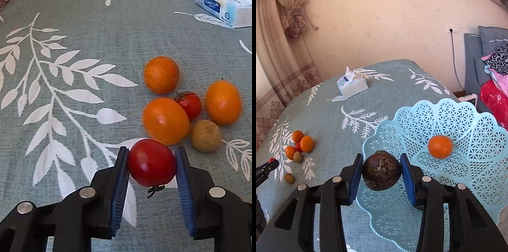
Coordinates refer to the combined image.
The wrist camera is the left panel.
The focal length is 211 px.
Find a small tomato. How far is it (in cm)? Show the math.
Pixel: (189, 105)
Edge pixels: (181, 92), (199, 114)
Span in pixels = √((199 − 181)² + (114 − 92)²) = 28 px
True span ≈ 2.6 cm
Depth = focal length × true span / span in pixels = 211 × 2.6 / 28 = 19.6 cm
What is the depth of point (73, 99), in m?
0.21
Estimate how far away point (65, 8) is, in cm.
35.8
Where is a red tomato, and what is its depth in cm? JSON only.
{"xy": [151, 162], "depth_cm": 10.5}
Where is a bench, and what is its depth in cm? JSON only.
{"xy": [17, 181], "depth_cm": 14.3}
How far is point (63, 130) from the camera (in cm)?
18.3
